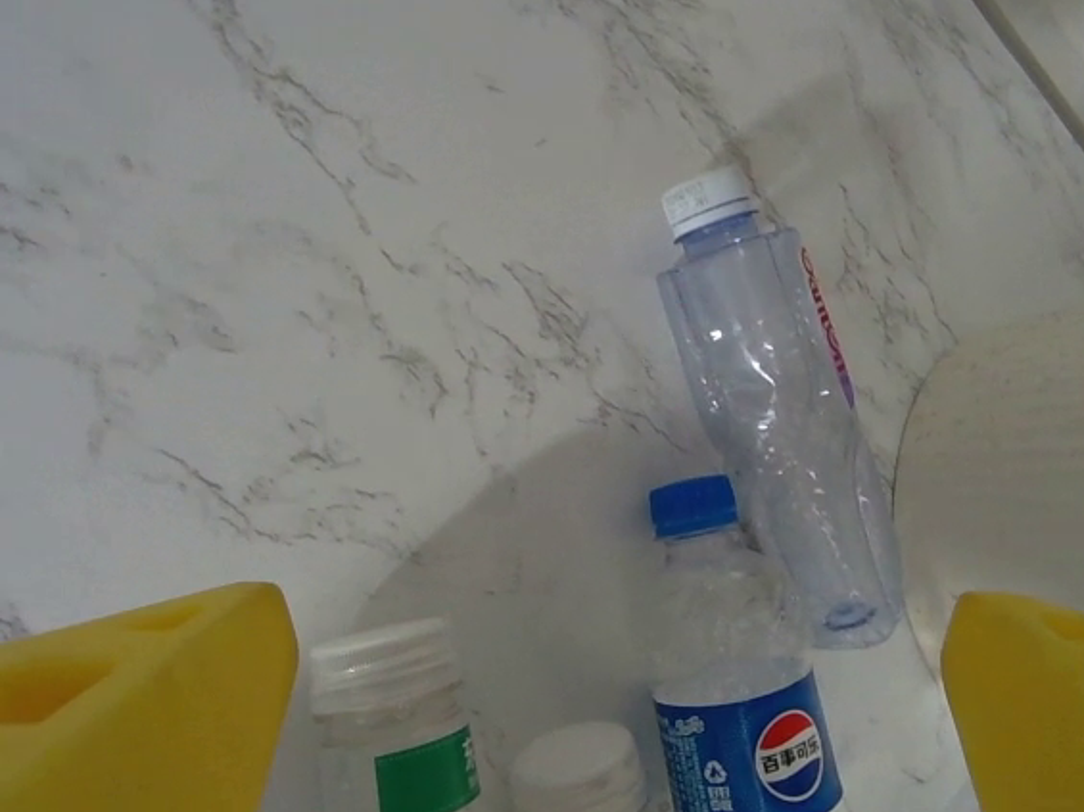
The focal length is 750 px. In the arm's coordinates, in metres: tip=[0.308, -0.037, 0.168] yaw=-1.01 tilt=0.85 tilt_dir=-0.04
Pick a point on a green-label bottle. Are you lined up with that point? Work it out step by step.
Green-label bottle: at (405, 743)
Where the gripper would land, going straight down: (338, 555)
Gap right in the image: about 0.010 m
Gap up in the image: about -0.045 m
Image right, in the arm's axes = (cos(yaw), sin(yaw)) = (cos(-1.01), sin(-1.01)) = (0.532, -0.847)
Image up, in the arm's axes = (-sin(yaw), cos(yaw)) = (0.847, 0.532)
Move = gap right * image right + gap up * image up = 0.010 * (0.532, -0.847) + (-0.045) * (0.847, 0.532) = (-0.033, -0.032) m
Goal = tip + move = (0.308, -0.037) + (-0.033, -0.032) = (0.275, -0.069) m
Distance to move = sqrt((-0.033)^2 + (-0.032)^2) = 0.046 m
Lined up (within 0.02 m)? 0.046 >= 0.02, so no
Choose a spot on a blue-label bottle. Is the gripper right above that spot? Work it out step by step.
Blue-label bottle: at (739, 722)
Where the gripper would land, going straight down: (338, 555)
Gap right in the image: about 0.113 m
Gap up in the image: about -0.051 m
Image right, in the arm's axes = (cos(yaw), sin(yaw)) = (cos(-1.01), sin(-1.01)) = (0.532, -0.847)
Image up, in the arm's axes = (-sin(yaw), cos(yaw)) = (0.847, 0.532)
Move = gap right * image right + gap up * image up = 0.113 * (0.532, -0.847) + (-0.051) * (0.847, 0.532) = (0.017, -0.123) m
Goal = tip + move = (0.308, -0.037) + (0.017, -0.123) = (0.325, -0.160) m
Distance to move = sqrt(0.017^2 + (-0.123)^2) = 0.124 m
Lined up (within 0.02 m)? 0.124 >= 0.02, so no
